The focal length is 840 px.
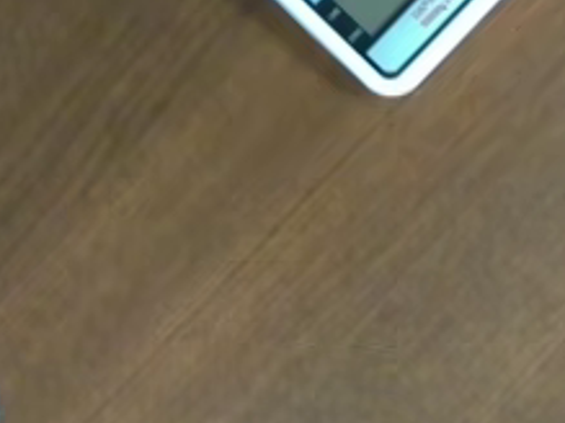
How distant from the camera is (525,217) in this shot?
1.005 ft

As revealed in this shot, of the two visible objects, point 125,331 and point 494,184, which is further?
point 125,331

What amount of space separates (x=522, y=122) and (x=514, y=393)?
101 millimetres

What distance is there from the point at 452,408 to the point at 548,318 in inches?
1.93

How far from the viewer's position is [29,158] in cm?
33.2

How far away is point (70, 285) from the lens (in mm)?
331

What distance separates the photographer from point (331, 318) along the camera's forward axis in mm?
318

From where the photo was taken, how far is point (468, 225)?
309 mm

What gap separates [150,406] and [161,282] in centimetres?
4.6

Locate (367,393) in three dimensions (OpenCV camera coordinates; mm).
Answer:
(33, 67, 317)

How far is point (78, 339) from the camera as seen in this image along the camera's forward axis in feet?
1.086

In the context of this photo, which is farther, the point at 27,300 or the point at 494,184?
the point at 27,300

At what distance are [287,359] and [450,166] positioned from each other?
94 millimetres

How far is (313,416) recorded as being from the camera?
320mm

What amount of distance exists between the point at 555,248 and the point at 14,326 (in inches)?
8.08

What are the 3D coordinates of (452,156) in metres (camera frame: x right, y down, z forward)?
(0.064, -0.021, 0.309)

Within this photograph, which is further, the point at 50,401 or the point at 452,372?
the point at 50,401

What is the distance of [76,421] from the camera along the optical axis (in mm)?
332

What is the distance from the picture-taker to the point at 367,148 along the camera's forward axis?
314mm

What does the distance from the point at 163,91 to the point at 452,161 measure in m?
0.112

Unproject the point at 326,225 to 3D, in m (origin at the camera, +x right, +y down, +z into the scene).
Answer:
(0.017, 0.005, 0.317)
